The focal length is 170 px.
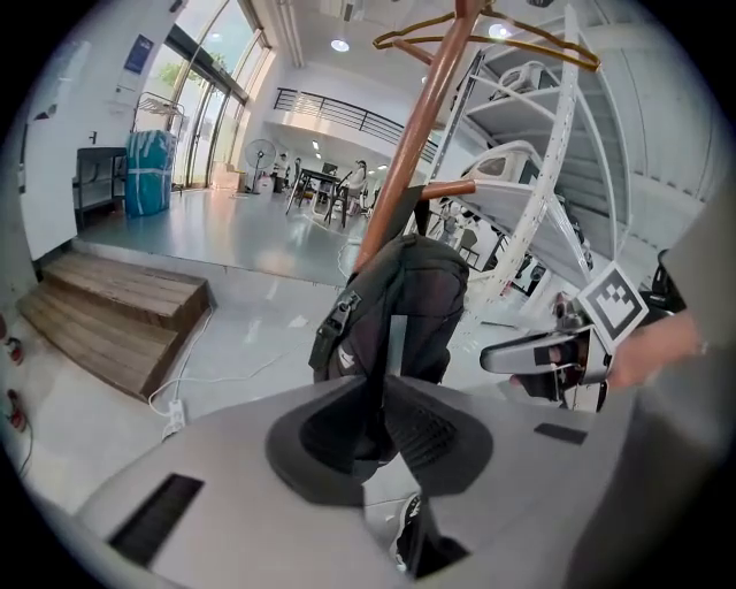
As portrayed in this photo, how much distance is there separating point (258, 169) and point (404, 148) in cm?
569.2

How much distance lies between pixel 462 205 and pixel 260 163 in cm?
531.1

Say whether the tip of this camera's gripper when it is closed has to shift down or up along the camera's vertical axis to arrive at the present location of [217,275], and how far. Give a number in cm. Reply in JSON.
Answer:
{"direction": "up", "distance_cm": 15.5}

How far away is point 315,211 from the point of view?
10.303 ft

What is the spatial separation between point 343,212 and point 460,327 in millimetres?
2808

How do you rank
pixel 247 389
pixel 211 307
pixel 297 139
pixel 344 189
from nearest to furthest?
pixel 247 389 < pixel 211 307 < pixel 344 189 < pixel 297 139

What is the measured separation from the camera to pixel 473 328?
48.7cm

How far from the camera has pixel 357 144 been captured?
14.524 ft

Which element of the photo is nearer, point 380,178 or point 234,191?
point 234,191

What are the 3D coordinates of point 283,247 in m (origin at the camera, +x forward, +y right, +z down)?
(1.299, -0.718, -0.367)

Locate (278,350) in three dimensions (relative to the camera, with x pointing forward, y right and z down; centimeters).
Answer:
(83.2, -49.3, 30.6)

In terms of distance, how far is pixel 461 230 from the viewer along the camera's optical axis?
3.48m

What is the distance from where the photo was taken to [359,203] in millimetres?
4474

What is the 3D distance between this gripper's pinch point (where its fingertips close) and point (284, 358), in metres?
0.88

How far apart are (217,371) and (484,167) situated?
142.7 centimetres

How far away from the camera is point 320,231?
2.04m

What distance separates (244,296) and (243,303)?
0.05 m

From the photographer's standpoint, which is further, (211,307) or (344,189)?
(344,189)

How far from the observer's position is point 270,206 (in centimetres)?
261.5

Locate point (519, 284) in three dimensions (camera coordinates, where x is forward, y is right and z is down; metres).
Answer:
(4.234, 4.383, -0.243)

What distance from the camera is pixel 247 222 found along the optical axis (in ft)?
5.25

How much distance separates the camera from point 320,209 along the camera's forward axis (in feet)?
10.50

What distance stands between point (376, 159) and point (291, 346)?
19.563ft

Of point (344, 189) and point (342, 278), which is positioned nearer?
point (342, 278)

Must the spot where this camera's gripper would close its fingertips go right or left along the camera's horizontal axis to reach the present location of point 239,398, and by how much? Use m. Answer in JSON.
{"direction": "left", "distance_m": 0.560}

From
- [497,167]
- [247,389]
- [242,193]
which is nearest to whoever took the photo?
[497,167]

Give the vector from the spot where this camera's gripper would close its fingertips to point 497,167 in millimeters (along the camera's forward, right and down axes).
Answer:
(357, 452, -514)
